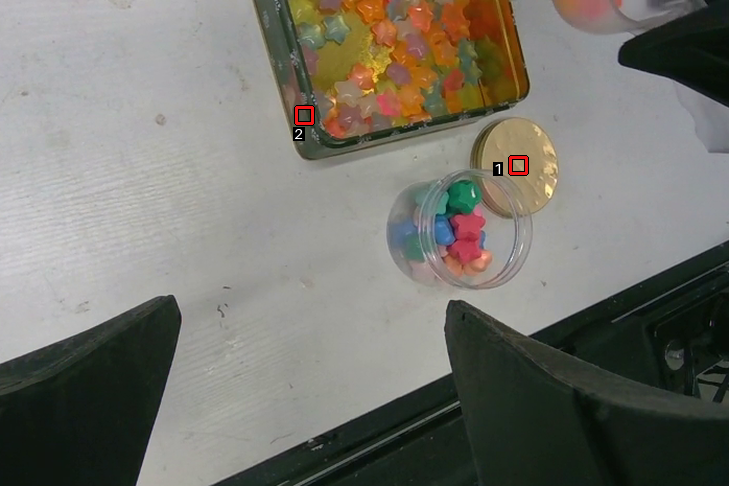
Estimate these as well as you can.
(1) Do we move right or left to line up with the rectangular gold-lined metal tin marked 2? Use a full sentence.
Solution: The rectangular gold-lined metal tin marked 2 lies to the gripper's left.
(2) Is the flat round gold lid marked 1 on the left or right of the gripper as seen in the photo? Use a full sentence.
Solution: Aligning the TCP with the flat round gold lid marked 1 requires a shift to the right.
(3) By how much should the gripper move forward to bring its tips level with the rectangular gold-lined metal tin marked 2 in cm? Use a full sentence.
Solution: The axial distance from the jaws to the rectangular gold-lined metal tin marked 2 is 16.8cm.
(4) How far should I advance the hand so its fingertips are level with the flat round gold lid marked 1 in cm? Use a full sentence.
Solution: In the gripper's forward direction, the gap from the tips to the flat round gold lid marked 1 measures 21.8cm.
